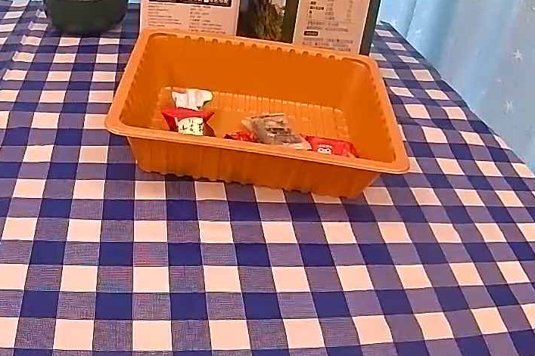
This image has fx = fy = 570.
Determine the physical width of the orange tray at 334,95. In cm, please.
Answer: 27.6
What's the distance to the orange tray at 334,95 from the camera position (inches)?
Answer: 25.4
